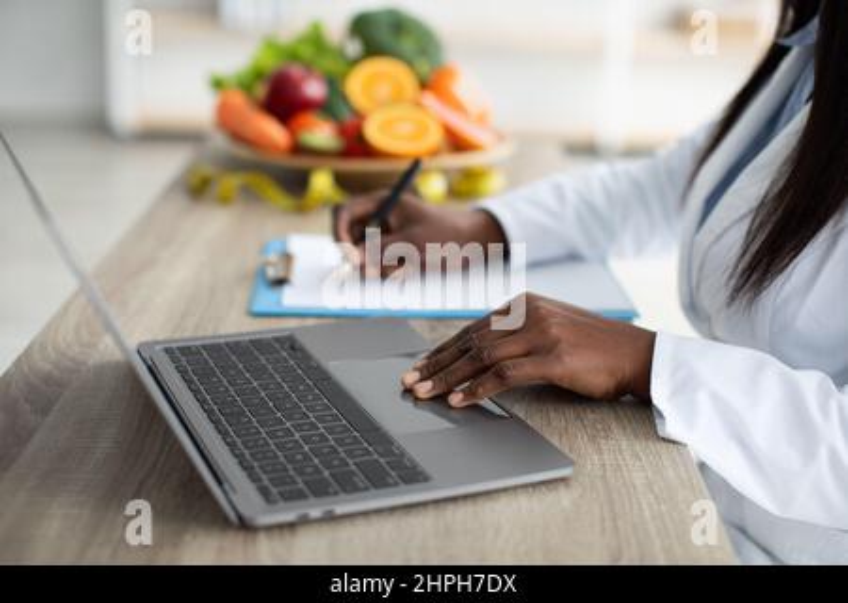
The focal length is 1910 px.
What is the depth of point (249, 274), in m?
1.623
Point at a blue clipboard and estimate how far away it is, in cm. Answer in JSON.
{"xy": [276, 304], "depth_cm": 153.5}
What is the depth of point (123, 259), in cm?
165.7
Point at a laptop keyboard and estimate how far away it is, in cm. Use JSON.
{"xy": [291, 421], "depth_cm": 128.3}
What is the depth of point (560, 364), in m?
1.327
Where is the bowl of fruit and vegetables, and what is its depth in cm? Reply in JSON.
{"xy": [357, 104], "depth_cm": 204.1}
